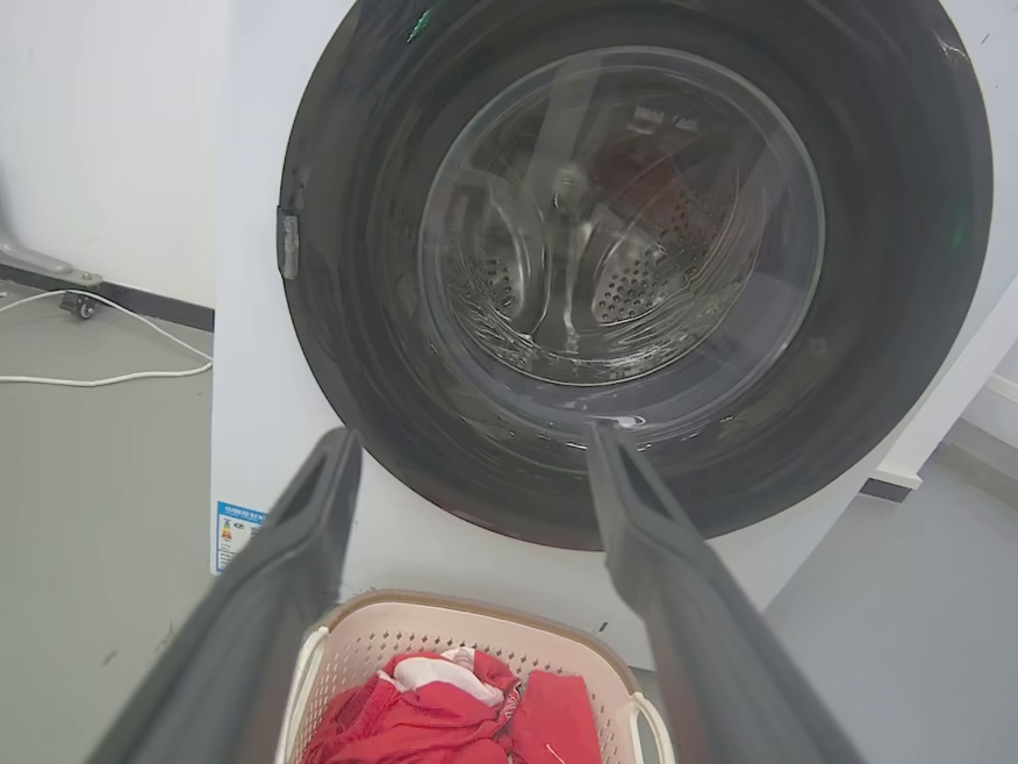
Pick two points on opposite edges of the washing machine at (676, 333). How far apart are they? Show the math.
Physical size ~ 58.1 cm
Opposite edges: (215, 333), (963, 333)
Size in the image = 963 - 215 = 748 px
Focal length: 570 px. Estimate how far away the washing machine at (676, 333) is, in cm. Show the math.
Distance from the camera = focal length * physical size / size in the image = 570 * 58.1 / 748 = 44.3 cm
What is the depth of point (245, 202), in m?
0.43
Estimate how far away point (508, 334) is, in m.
0.51
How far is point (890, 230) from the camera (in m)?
0.38
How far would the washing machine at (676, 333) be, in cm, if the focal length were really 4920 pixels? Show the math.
Distance from the camera = focal length * physical size / size in the image = 4920 * 58.1 / 748 = 382.2 cm
